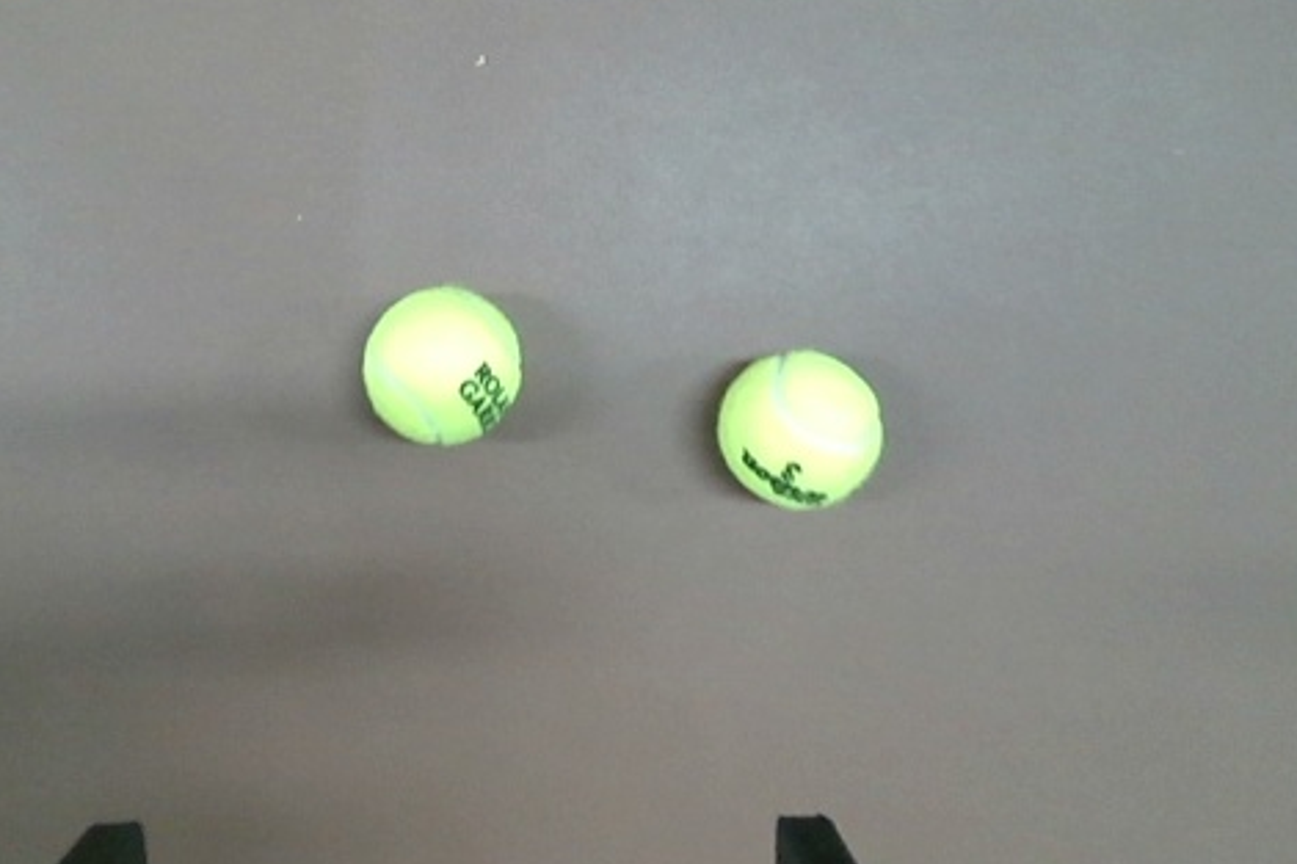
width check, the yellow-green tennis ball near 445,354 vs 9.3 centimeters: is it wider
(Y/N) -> N.
